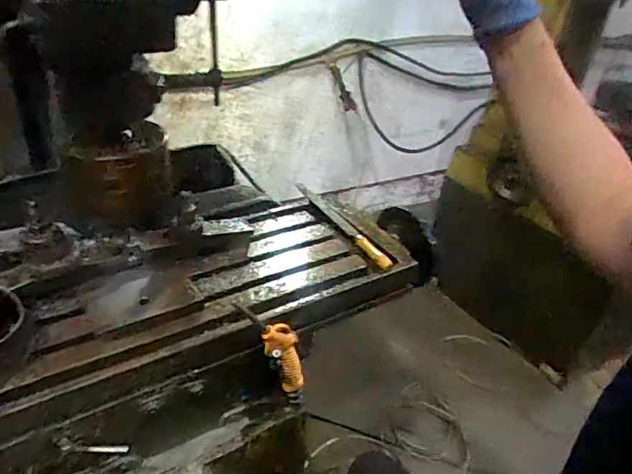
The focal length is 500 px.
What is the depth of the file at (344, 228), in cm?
84.6
